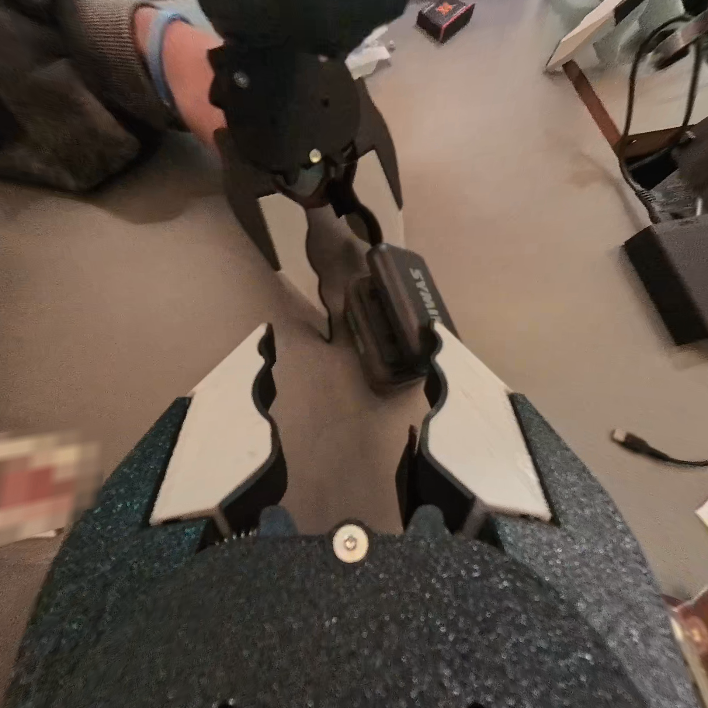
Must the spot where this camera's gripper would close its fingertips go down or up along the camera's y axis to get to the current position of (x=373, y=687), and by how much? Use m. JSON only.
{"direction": "down", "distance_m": 0.057}

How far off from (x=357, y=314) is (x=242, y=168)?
9.9 centimetres

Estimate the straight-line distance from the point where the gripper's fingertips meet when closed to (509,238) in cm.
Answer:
20.0

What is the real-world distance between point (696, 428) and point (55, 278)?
1.658 ft

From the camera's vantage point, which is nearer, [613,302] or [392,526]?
[392,526]

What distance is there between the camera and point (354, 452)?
0.209m

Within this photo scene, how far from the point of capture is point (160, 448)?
73 mm

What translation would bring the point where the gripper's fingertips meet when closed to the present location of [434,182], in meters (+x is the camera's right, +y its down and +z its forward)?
(0.076, -0.145, 0.124)

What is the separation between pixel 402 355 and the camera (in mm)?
174

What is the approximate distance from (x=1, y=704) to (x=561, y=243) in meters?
0.487

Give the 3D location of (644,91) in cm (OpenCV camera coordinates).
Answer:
(32.0, -28.9, 32.7)

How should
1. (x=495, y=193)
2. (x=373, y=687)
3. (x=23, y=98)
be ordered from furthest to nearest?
1. (x=495, y=193)
2. (x=23, y=98)
3. (x=373, y=687)

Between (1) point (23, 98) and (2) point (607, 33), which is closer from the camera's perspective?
(1) point (23, 98)

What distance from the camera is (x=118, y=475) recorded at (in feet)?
0.220

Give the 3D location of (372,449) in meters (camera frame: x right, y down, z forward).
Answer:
(0.013, 0.067, 0.210)

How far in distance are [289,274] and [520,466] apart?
16.0cm

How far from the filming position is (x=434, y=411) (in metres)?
0.086

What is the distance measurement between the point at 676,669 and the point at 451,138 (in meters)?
0.362

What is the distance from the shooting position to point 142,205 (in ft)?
0.821

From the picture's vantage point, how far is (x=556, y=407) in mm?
226

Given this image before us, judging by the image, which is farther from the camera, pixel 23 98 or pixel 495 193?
pixel 495 193

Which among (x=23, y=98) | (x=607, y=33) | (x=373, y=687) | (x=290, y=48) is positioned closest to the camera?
(x=373, y=687)

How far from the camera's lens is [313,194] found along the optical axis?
204mm

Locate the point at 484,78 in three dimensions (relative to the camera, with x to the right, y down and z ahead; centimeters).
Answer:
(13.9, -29.4, 31.7)

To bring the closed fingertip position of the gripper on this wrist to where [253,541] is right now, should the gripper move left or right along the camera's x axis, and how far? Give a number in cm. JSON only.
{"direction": "left", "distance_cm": 1.7}

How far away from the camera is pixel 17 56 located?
7.09 inches

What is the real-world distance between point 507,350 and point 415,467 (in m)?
0.118
